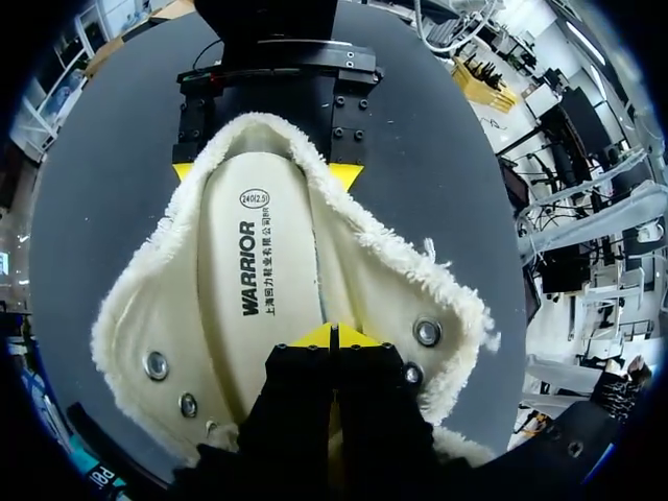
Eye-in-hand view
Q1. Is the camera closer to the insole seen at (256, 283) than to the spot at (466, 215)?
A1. Yes

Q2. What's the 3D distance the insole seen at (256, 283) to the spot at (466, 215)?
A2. 7.1 inches or so.

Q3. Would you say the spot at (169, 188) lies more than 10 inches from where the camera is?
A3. No

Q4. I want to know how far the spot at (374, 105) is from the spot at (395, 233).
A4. Around 4.9 inches, point to point.

